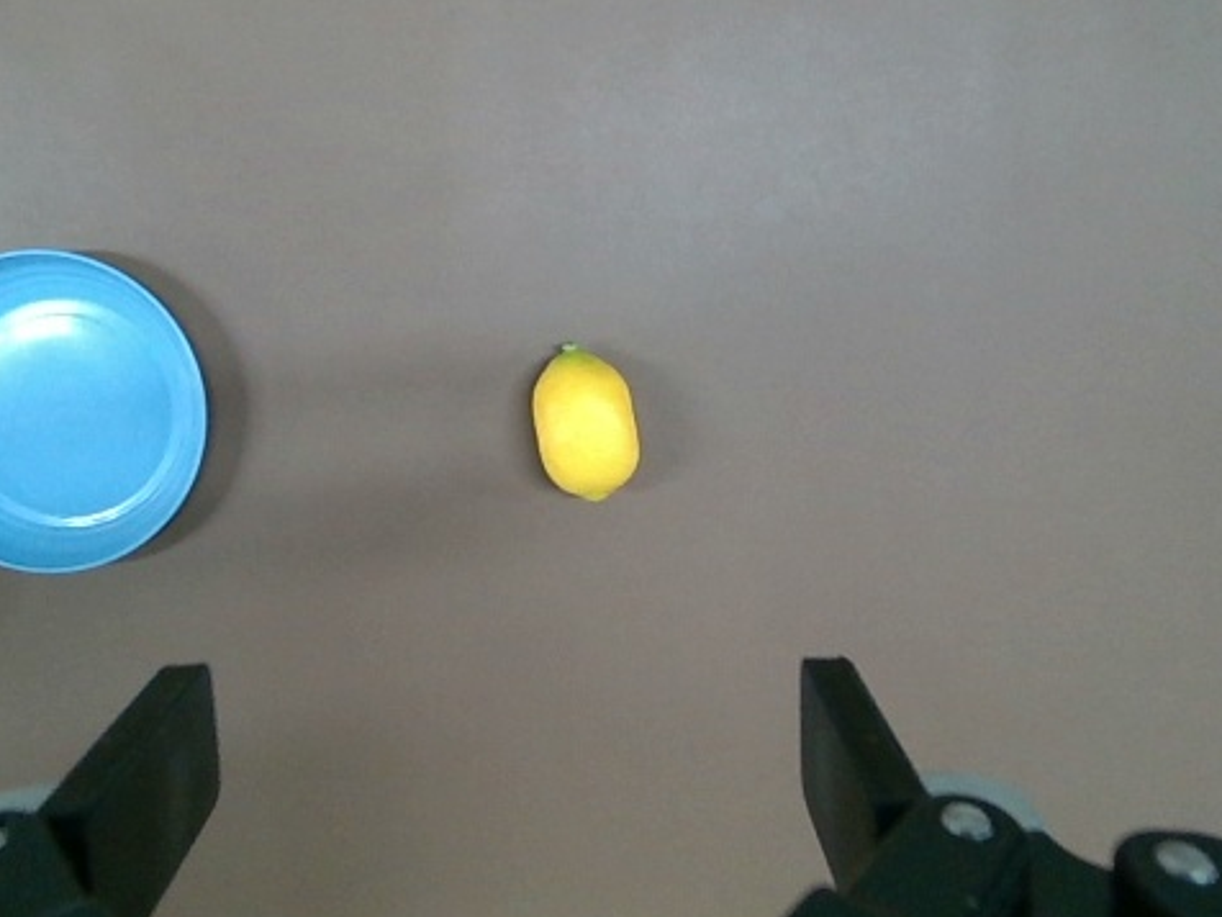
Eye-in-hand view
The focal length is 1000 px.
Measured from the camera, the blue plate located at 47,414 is 61.4 centimetres away.
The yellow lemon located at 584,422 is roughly 6.1 centimetres across.
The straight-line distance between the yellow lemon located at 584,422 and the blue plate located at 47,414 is 33.7 centimetres.
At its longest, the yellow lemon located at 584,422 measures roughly 9.3 centimetres.
